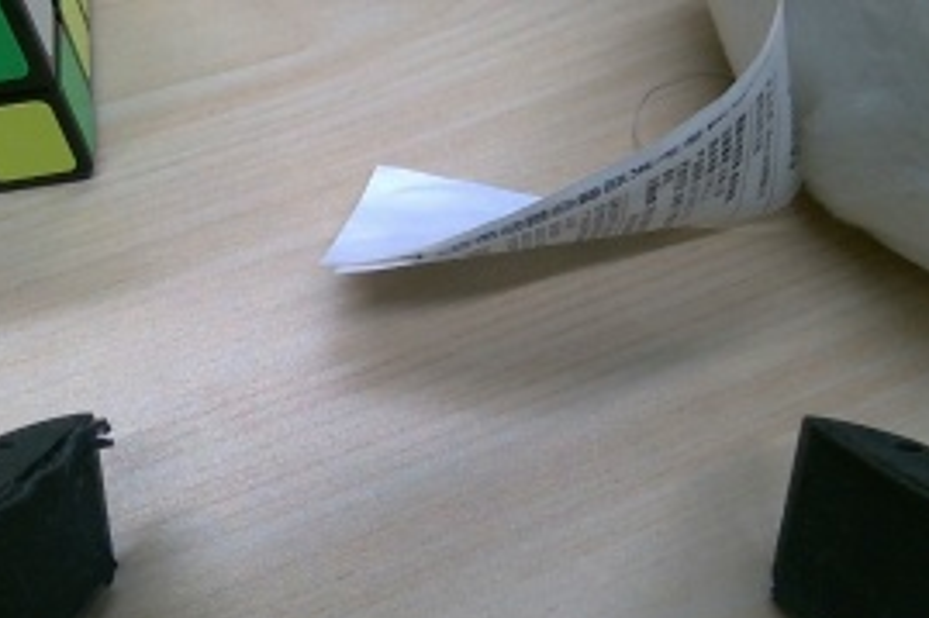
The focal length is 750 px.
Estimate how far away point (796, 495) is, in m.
0.085
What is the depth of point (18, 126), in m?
0.118
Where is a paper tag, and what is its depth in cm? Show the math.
Location: (713, 177)
Edges: (376, 269), (790, 103)
Span in the image = sqrt((790 - 376)**2 + (269 - 103)**2) = 446 px
Actual span ~ 6.3 cm
Depth = focal length * actual span / span in the image = 750 * 6.3 / 446 = 10.6 cm
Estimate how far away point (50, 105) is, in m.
0.116
